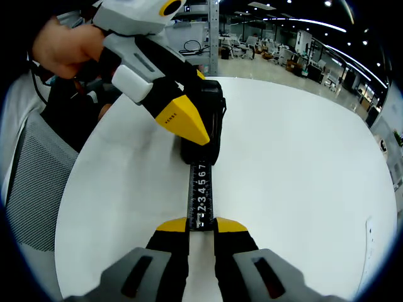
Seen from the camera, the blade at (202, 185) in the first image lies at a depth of 13.3cm.
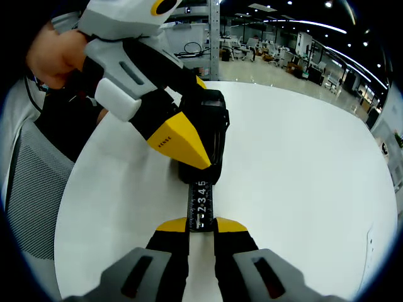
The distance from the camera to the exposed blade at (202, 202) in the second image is 12.1cm.
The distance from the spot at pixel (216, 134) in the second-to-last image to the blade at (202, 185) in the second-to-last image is 5.4cm.
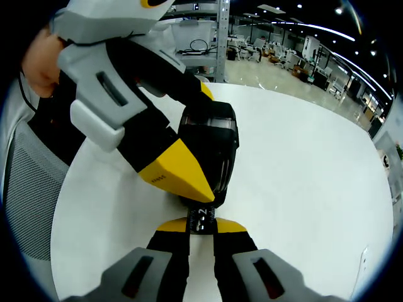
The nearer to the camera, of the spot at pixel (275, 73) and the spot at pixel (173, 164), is the spot at pixel (173, 164).
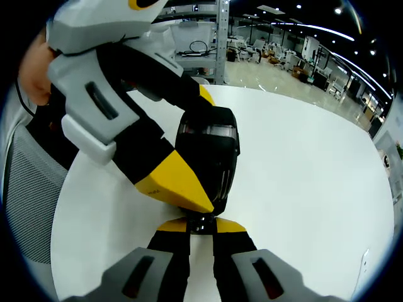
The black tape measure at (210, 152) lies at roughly 8.7cm from the camera.
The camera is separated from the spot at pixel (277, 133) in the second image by 20.4cm.
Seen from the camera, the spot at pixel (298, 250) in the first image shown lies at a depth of 9.4cm.
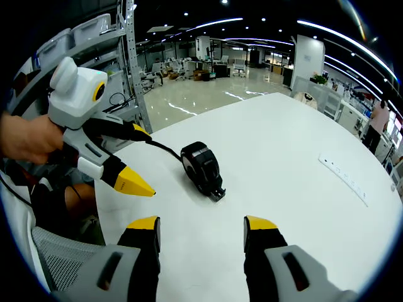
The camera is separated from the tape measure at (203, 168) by 22.4cm.
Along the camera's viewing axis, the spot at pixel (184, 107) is 257.7cm out.
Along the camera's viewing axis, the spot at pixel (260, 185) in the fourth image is 15.1cm out.
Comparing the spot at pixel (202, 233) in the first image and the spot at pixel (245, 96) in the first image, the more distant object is the spot at pixel (245, 96) in the first image.
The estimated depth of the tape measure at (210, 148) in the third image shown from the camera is 8.9cm.
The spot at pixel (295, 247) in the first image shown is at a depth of 9.7cm.
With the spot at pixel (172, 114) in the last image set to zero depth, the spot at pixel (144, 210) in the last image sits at -215.1cm.
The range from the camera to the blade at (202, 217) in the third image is 11.1cm.
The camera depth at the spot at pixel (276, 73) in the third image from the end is 281.8cm.
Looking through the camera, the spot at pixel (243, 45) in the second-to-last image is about 304.5cm away.
